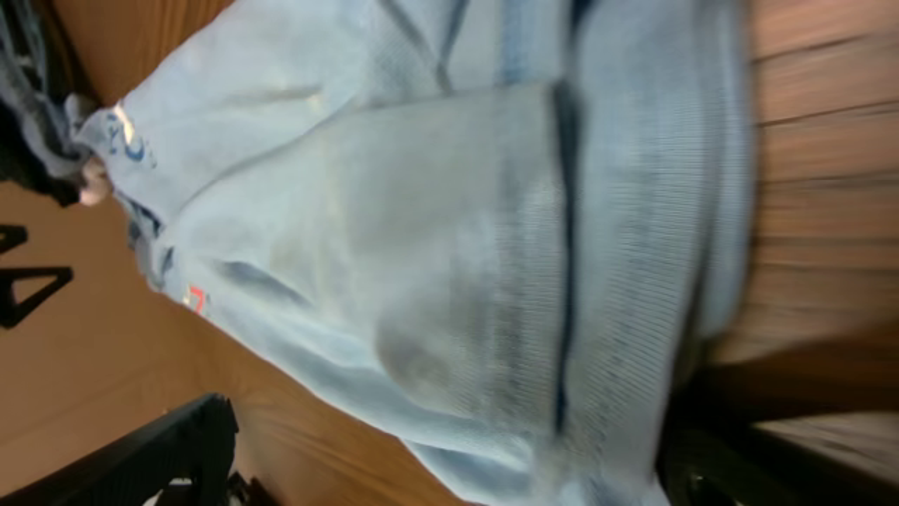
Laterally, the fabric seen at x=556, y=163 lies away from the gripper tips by 2.2 cm to the right.
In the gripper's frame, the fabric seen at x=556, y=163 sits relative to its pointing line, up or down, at 5.0 cm up.
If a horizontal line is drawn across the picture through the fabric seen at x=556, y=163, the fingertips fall below it.
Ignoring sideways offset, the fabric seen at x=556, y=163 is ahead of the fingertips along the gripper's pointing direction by 1.6 cm.
